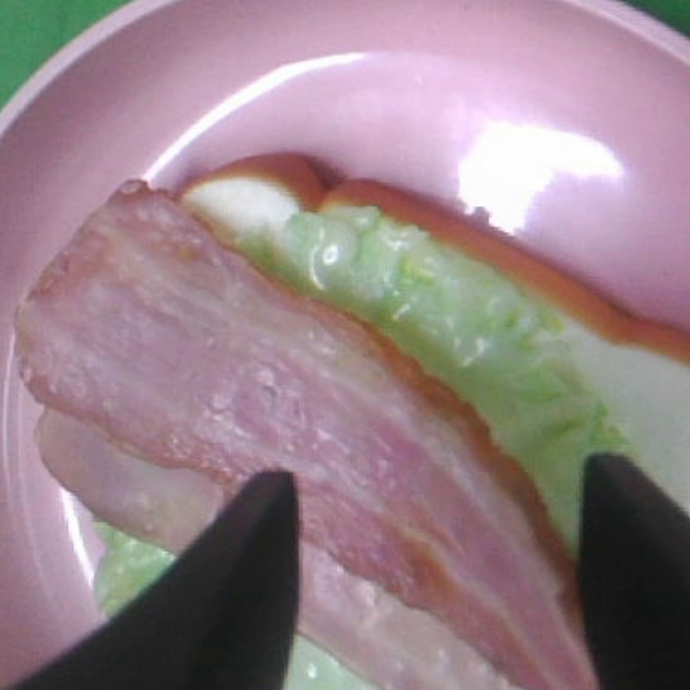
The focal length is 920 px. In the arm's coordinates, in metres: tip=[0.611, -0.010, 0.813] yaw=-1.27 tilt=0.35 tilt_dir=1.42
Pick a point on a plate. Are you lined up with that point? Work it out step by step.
Plate: pixel (484, 83)
Spot straight below the gripper: (493, 428)
Offset right in the picture ≈ -0.009 m
Offset up in the picture ≈ 0.058 m
Picture right, in the arm's axes = (cos(yaw), sin(yaw)) = (cos(-1.27), sin(-1.27)) = (0.296, -0.955)
Picture up, in the arm's axes = (-sin(yaw), cos(yaw)) = (0.955, 0.296)
Move = offset right × picture right + offset up × picture up = -0.009 × (0.296, -0.955) + 0.058 × (0.955, 0.296) = (0.053, 0.026) m
New position = tip + move = (0.611, -0.010) + (0.053, 0.026) = (0.664, 0.016) m
Length of the move = √(0.053² + 0.026²) = 0.059 m
Lined up (within 0.02 m)? 0.059 ≥ 0.02, so no
